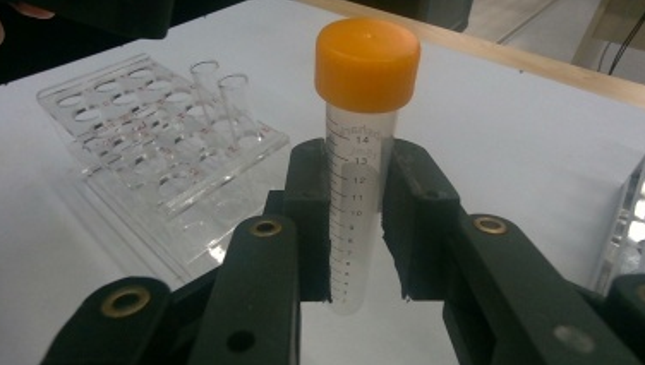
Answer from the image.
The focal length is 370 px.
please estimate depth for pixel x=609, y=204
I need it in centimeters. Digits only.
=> 26.3
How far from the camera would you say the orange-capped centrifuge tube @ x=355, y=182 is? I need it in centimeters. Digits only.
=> 8.1
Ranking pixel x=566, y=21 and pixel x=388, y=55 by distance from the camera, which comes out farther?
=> pixel x=566, y=21
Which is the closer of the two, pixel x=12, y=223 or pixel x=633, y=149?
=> pixel x=12, y=223
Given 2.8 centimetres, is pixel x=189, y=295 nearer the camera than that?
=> No.
